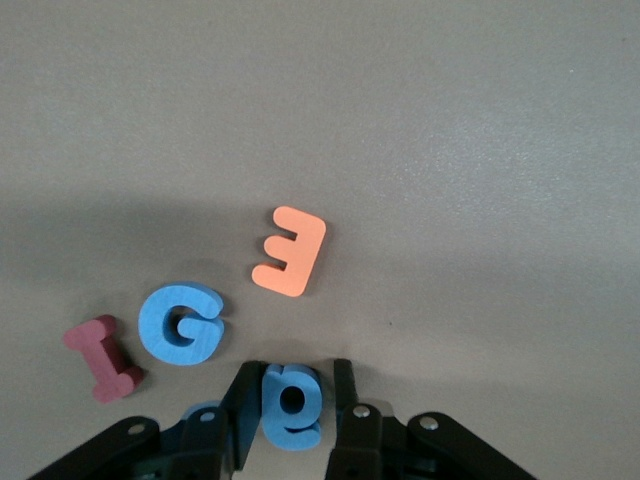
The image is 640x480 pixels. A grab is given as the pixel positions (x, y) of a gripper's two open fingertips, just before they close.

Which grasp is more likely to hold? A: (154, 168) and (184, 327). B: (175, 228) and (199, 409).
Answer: B

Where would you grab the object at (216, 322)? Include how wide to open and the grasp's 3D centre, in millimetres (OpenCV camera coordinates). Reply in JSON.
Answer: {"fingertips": [[136, 270], [232, 371]], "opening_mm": 55, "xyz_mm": [-54, 32, 152]}

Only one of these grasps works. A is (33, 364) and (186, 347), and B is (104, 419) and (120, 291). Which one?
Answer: B

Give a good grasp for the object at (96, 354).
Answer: [[77, 290], [137, 417]]

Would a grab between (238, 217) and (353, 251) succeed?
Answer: Yes

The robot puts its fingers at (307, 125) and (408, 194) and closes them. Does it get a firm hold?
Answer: No

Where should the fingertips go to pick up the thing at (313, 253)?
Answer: [[238, 229], [341, 271]]

